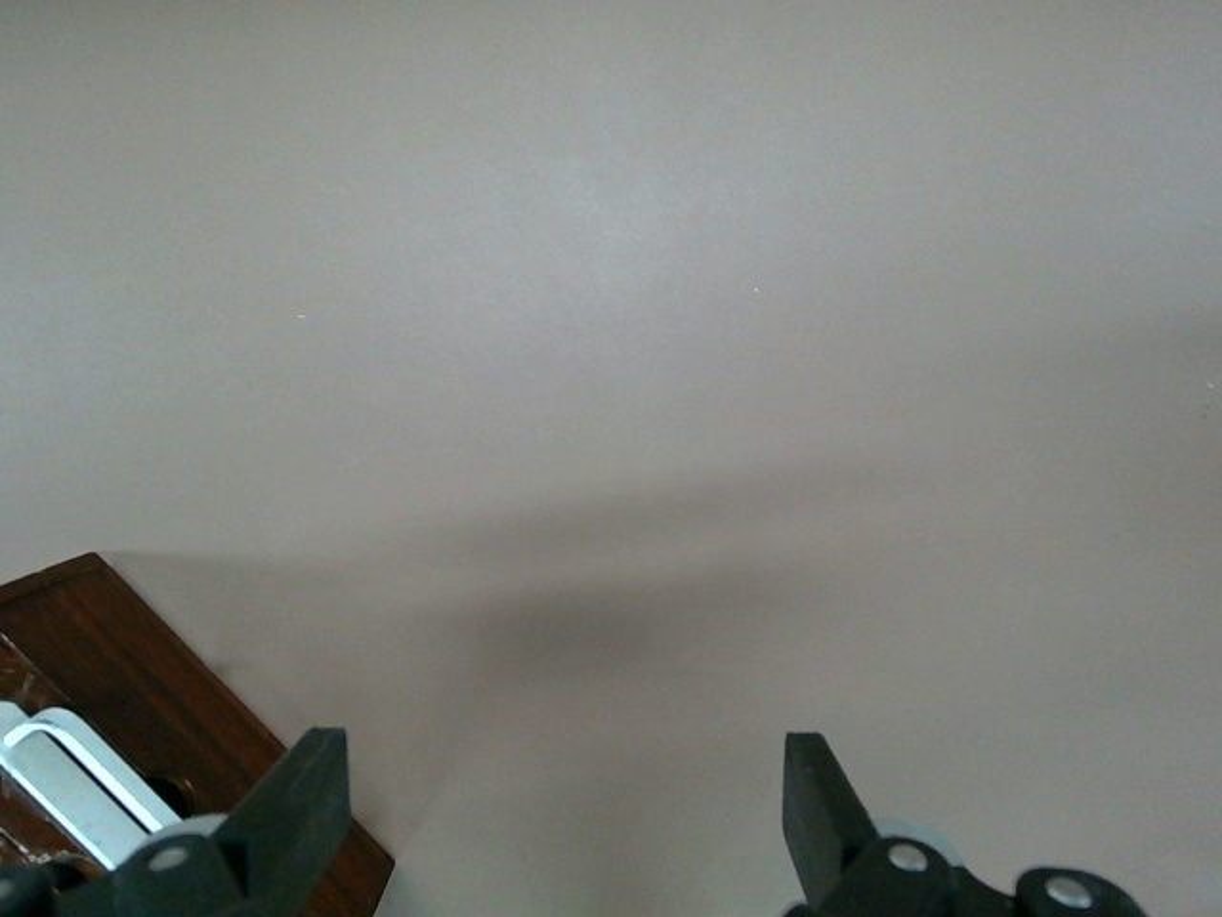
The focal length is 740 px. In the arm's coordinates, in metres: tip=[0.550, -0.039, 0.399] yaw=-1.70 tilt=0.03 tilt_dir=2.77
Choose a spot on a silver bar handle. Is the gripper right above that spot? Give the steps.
Silver bar handle: pixel (77, 776)
Spot straight below the gripper: (601, 433)
Offset right in the image: about -0.307 m
Offset up in the image: about -0.175 m
Image right, in the arm's axes = (cos(yaw), sin(yaw)) = (cos(-1.70), sin(-1.70)) = (-0.129, -0.992)
Image up, in the arm's axes = (-sin(yaw), cos(yaw)) = (0.992, -0.129)
Move = offset right * image right + offset up * image up = -0.307 * (-0.129, -0.992) + (-0.175) * (0.992, -0.129) = (-0.134, 0.327) m
Goal = tip + move = (0.550, -0.039) + (-0.134, 0.327) = (0.416, 0.288) m
Length of the move = sqrt((-0.134)^2 + 0.327^2) = 0.353 m
Lined up (within 0.02 m)? 0.353 >= 0.02, so no
